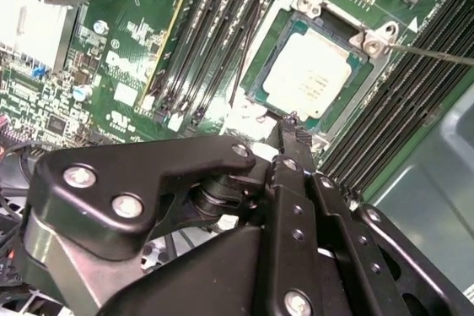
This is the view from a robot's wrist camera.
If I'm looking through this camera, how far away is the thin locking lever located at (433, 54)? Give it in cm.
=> Its depth is about 15.2 cm.
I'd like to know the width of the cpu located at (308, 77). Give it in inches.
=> Approximately 1.7 in.
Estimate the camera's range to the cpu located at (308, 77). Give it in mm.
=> About 199 mm.
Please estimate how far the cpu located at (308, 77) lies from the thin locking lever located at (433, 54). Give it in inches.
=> Estimated: 2.7 in.
